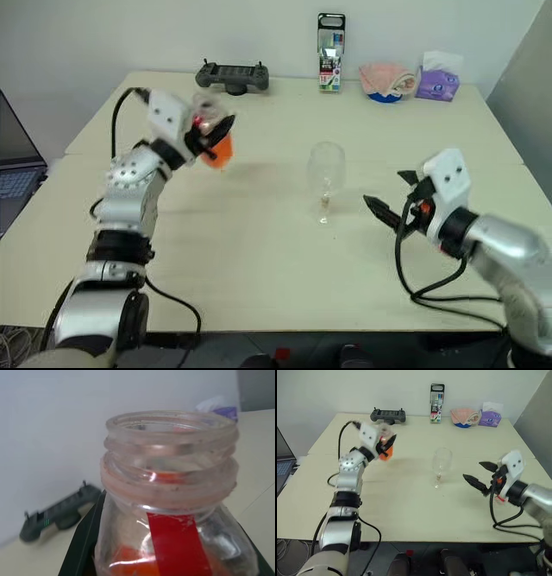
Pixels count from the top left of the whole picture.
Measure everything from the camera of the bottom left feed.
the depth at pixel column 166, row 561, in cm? Looks like 7.0cm.
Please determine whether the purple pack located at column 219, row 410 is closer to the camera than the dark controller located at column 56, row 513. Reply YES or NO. NO.
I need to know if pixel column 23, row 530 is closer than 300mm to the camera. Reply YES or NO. NO.
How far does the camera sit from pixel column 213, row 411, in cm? I'd say 70.5cm.
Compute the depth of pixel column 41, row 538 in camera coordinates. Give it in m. Pixel column 41, row 538 sits about 0.472m away.
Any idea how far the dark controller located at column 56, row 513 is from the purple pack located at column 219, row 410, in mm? Around 702mm, point to point.
